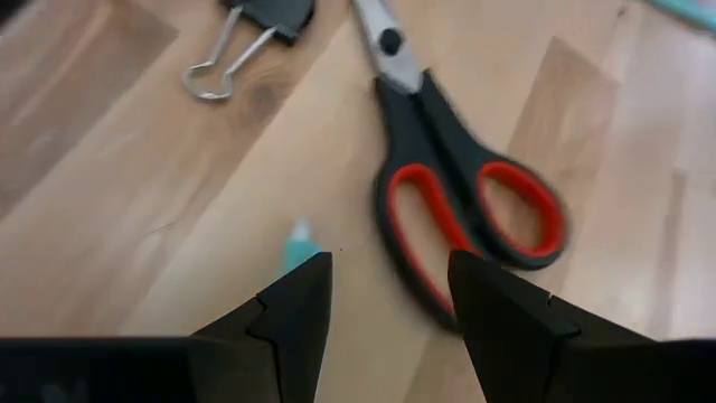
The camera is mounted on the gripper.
**Compute the depth of the teal pen at <298, 242> in camera coordinates. (in centimeters)
If it isn't there, say 'n/a'.**
about 12.3 centimeters

